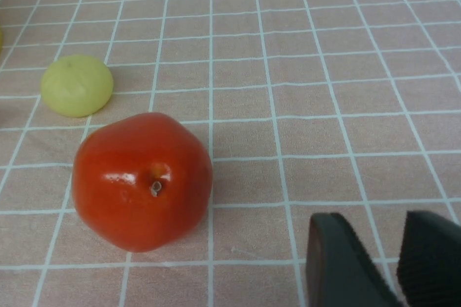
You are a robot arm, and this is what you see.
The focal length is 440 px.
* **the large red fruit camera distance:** 0.218 metres.
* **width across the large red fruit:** 0.075 metres.
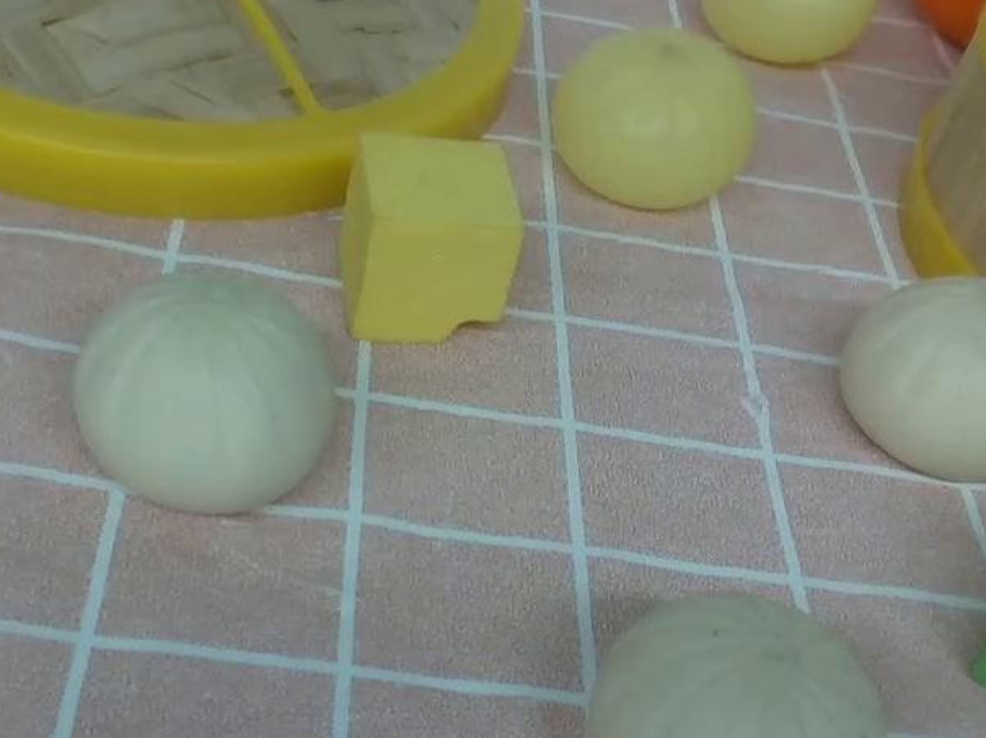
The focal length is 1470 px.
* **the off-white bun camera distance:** 0.252 metres.
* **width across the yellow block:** 0.043 metres.
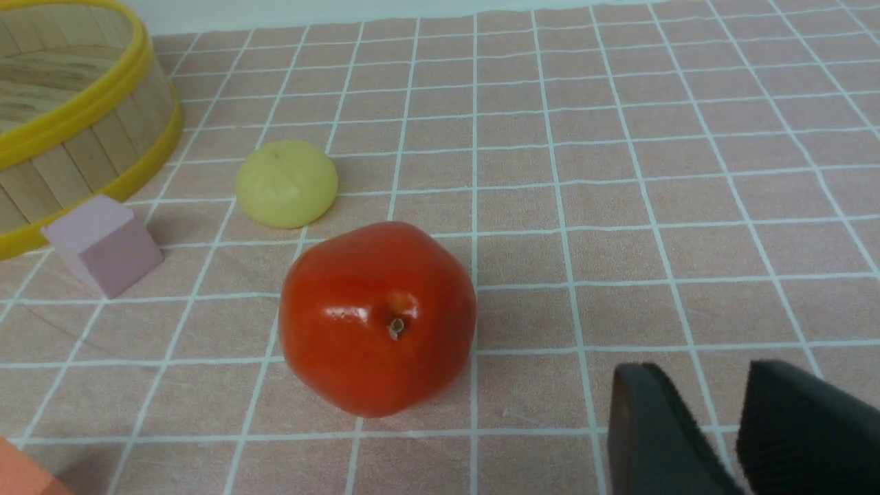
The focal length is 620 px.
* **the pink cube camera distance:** 0.310 metres.
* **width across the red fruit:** 0.077 metres.
